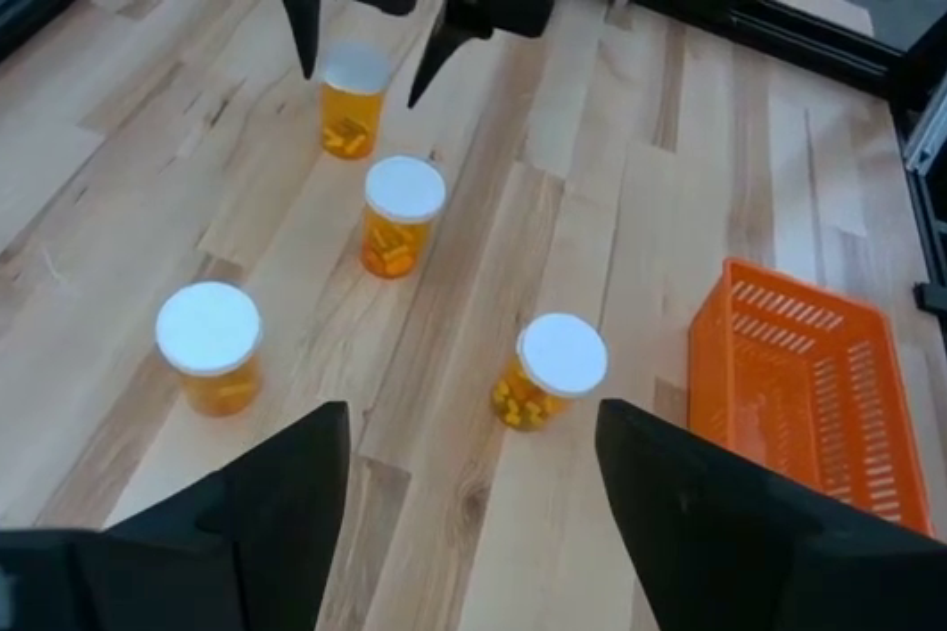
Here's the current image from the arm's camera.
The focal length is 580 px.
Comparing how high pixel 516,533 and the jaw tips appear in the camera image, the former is lower.
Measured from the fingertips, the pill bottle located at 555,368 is 18 centimetres away.
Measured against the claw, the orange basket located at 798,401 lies right.
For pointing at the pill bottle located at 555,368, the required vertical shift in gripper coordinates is down.
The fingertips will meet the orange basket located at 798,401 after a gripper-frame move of 24 centimetres right, 12 centimetres down and 25 centimetres forward.
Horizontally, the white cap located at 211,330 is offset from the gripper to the left.
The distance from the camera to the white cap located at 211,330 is 26 centimetres.
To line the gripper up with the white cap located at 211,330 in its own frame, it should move 11 centimetres left and 3 centimetres down.
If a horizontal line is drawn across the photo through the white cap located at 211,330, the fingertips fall below it.
